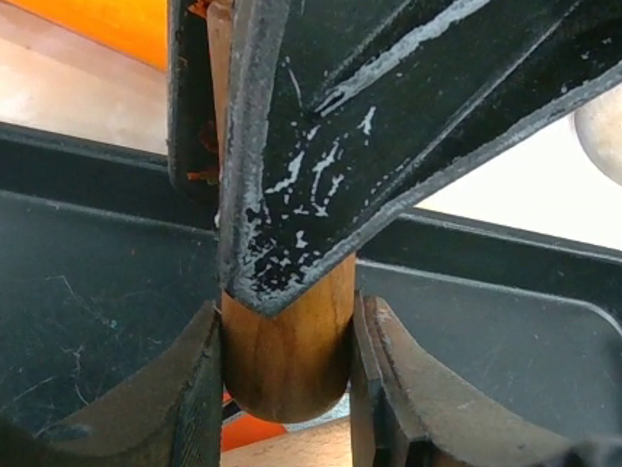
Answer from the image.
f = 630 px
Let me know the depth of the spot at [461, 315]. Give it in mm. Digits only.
247
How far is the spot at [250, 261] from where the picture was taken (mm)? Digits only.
96
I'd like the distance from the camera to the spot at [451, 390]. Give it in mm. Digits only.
91
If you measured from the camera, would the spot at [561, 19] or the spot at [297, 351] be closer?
spot at [561, 19]
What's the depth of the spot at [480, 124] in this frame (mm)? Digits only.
93
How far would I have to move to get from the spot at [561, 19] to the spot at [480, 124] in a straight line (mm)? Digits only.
20
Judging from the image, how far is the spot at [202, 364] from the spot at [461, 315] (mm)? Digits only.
165
